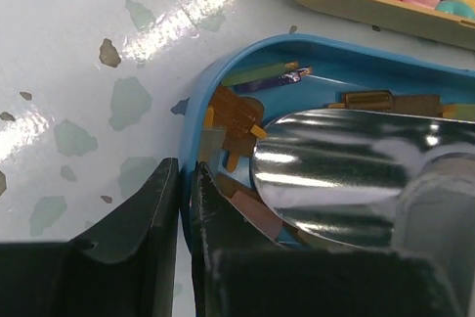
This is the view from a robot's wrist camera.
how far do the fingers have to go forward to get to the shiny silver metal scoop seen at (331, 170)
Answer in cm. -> 1.2
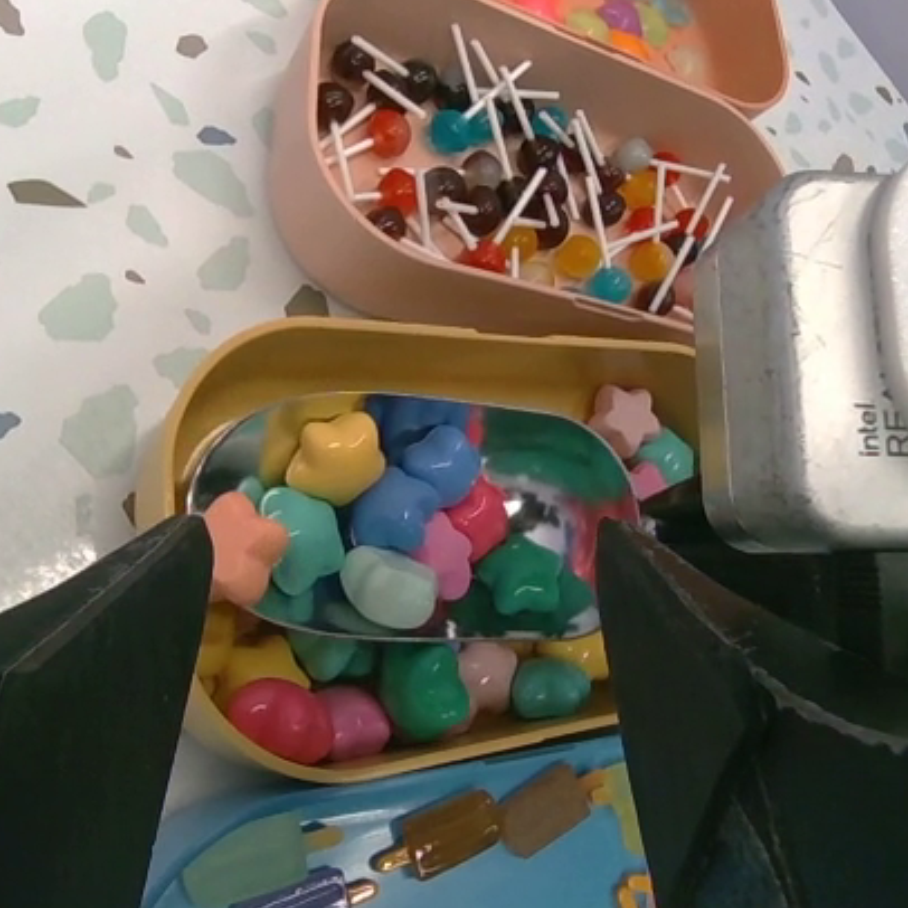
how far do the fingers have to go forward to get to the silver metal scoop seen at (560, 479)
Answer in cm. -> 6.3
